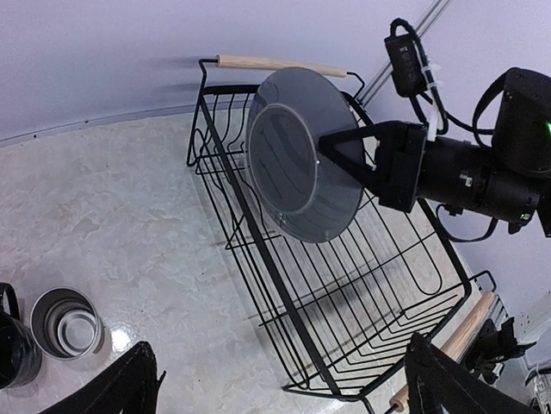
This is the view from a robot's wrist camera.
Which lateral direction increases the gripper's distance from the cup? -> right
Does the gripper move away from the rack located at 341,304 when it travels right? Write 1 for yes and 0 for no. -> 0
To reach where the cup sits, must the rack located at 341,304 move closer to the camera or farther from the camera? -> closer
